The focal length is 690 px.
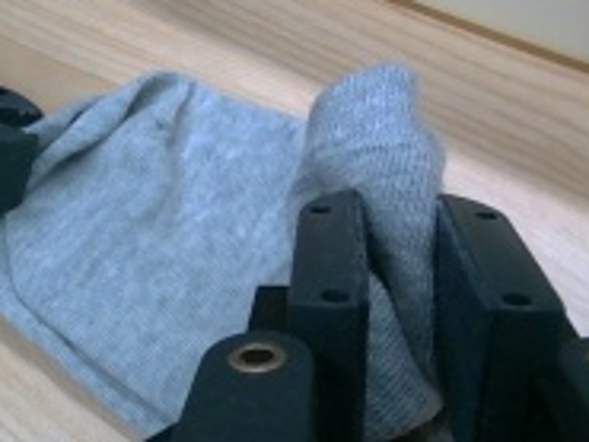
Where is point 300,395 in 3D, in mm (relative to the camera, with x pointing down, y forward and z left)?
(16, 63, -1)

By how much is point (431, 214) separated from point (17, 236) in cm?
12.2

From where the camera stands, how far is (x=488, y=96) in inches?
7.45

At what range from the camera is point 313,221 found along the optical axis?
0.095 metres

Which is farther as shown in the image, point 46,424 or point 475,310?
point 46,424

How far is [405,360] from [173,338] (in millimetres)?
77

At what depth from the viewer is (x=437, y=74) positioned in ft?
0.647

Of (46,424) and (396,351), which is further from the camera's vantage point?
(46,424)

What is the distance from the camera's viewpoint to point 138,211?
0.590 feet

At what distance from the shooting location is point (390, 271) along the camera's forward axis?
101 mm

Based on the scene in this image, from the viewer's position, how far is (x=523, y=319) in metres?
0.072

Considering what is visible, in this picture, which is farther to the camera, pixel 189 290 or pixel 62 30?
pixel 62 30

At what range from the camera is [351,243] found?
8.8 cm

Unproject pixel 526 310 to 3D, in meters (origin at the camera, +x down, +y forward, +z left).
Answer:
(0.009, 0.072, -0.025)

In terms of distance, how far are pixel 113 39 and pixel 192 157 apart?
6.9 cm

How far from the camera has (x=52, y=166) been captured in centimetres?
18.8

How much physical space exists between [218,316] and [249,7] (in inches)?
4.51

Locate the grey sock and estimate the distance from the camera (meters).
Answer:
(144, 230), 0.177 meters
